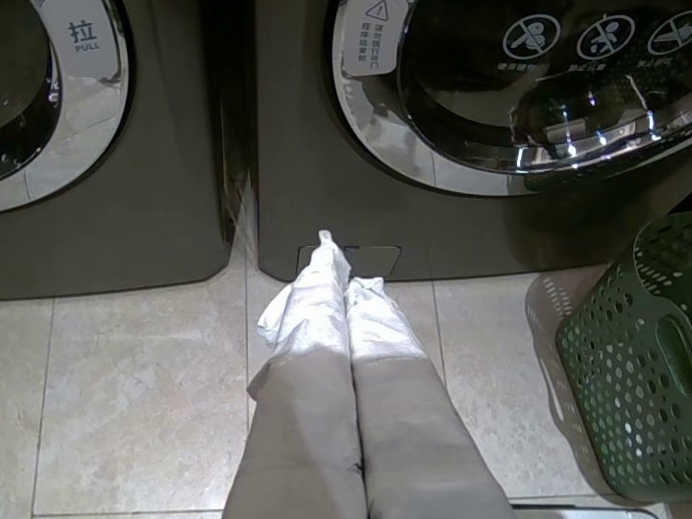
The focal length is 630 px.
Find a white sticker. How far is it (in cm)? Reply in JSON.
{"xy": [376, 10], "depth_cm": 56.9}
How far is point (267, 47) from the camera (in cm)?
62.9
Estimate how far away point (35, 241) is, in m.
0.921
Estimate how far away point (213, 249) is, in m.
1.036
